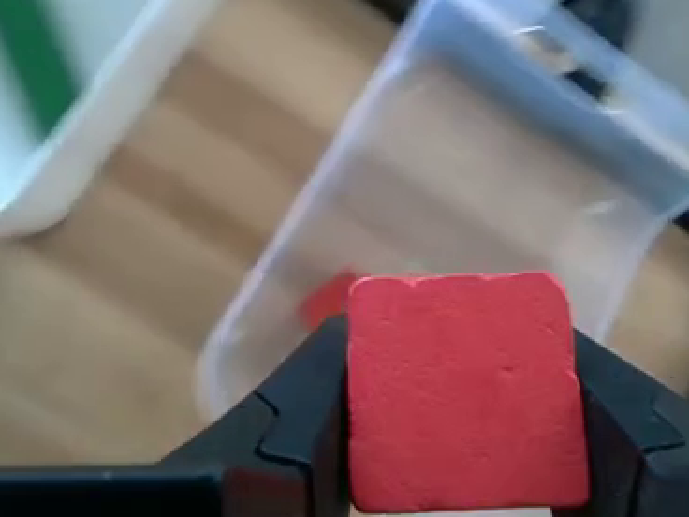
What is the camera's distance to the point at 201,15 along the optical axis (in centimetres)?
26.9

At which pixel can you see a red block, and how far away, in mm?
[463, 390], 79 mm

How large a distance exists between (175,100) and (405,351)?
0.761ft

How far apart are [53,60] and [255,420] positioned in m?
0.239

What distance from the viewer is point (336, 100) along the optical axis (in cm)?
29.6

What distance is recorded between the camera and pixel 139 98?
0.256m

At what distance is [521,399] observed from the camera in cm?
7.8

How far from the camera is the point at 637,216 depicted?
32.5cm

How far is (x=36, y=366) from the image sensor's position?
260 millimetres

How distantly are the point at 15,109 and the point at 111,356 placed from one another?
0.113m

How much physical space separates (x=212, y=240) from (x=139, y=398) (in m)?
0.075

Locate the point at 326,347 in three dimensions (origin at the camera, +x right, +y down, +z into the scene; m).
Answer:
(-0.002, 0.013, 0.092)

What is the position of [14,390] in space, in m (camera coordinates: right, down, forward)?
(-0.135, 0.054, 0.258)

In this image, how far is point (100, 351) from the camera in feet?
0.873

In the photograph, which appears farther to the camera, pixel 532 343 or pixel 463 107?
pixel 463 107

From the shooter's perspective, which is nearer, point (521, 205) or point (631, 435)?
point (631, 435)

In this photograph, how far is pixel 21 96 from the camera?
0.259 meters

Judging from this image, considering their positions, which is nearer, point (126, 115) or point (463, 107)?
point (126, 115)
